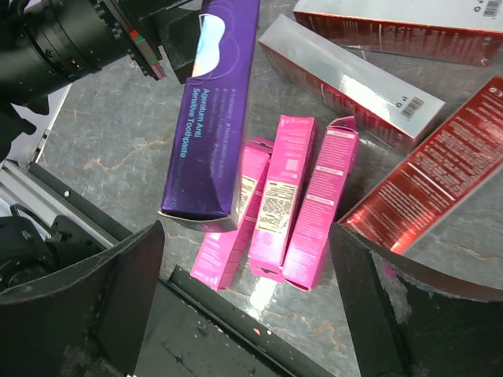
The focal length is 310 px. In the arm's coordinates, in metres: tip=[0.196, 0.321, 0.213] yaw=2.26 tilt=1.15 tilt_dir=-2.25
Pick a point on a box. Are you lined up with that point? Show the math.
Box: pixel (390, 109)
Spot straight below the gripper: (316, 247)
Gap right in the picture ≈ 0.076 m
Gap up in the picture ≈ 0.115 m
Picture right, in the arm's axes = (cos(yaw), sin(yaw)) = (cos(2.26), sin(2.26)) = (-0.636, 0.772)
Picture up, in the arm's axes = (-sin(yaw), cos(yaw)) = (-0.772, -0.636)
Move = gap right · picture right + gap up · picture up = 0.076 · (-0.636, 0.772) + 0.115 · (-0.772, -0.636) = (-0.137, -0.014) m
Goal = tip + move = (0.196, 0.321) + (-0.137, -0.014) = (0.059, 0.307) m
Length of the move = √((-0.137)² + (-0.014)²) = 0.138 m
Lined up (within 0.02 m)? 0.138 ≥ 0.02, so no
